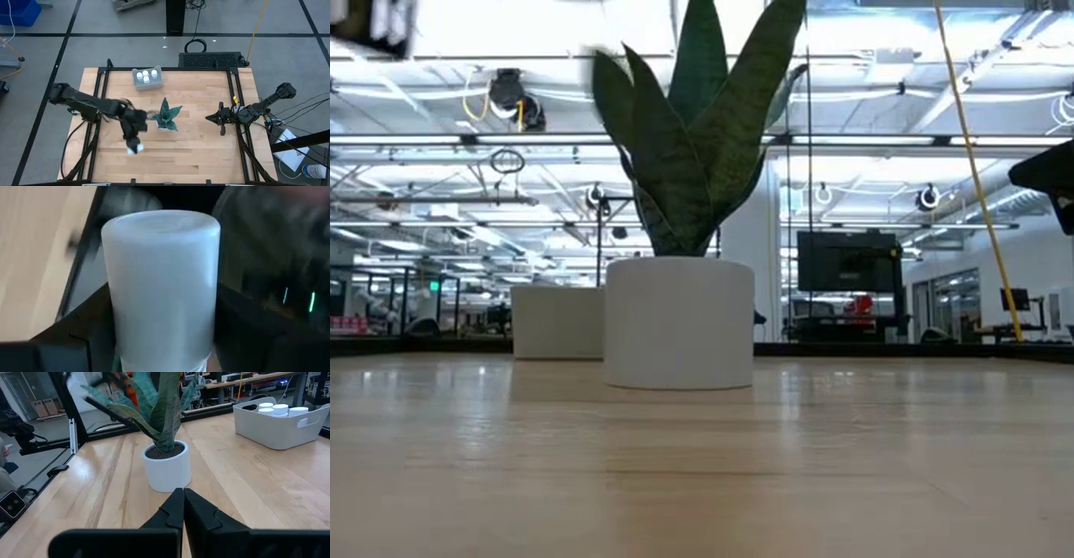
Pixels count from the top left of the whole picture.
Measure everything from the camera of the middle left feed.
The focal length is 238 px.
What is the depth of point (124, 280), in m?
0.074
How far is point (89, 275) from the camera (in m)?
0.374
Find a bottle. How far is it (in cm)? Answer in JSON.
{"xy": [159, 287], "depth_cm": 7.1}
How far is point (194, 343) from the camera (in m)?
0.079
